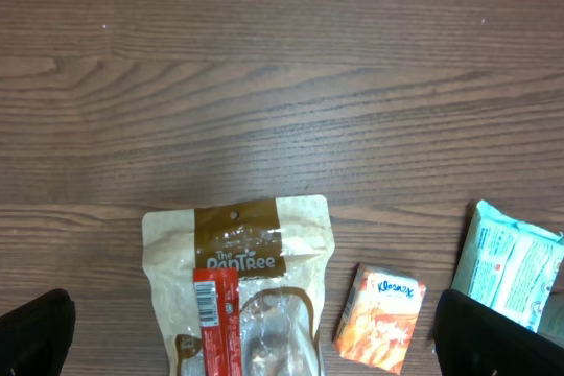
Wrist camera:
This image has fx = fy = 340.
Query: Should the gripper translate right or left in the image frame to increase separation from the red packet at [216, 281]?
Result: right
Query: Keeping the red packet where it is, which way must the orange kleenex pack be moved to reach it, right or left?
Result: left
